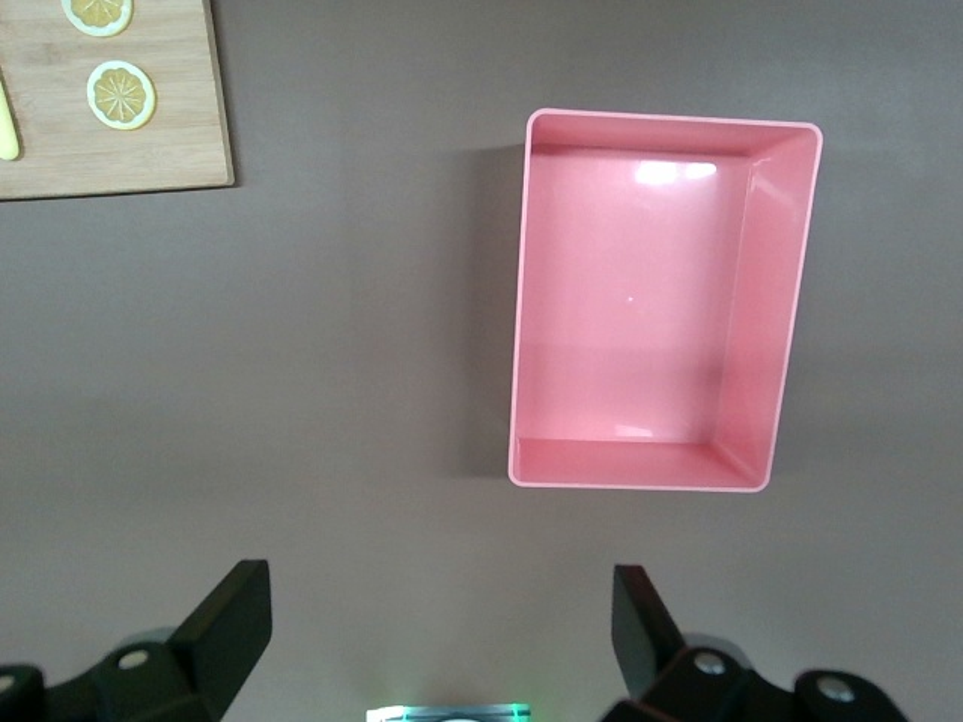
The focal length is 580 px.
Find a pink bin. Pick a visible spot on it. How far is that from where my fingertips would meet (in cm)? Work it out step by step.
Where the fingertips would meet: at (446, 575), depth ~ 16.4 cm
Pink bin: at (667, 224), depth ~ 58.1 cm
Forward = object depth - fingertip depth = 58.1 - 16.4 = 41.7 cm
Right of the fingertips ~ 19.3 cm
Down from the fingertips ~ -19.8 cm
Total distance = sqrt(forward**2 + right**2 + down**2) = sqrt(41.7**2 + 19.3**2 + (-19.8)**2) = 50.0 cm
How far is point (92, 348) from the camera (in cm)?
59.2
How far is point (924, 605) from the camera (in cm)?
67.8
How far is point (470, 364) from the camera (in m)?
0.606
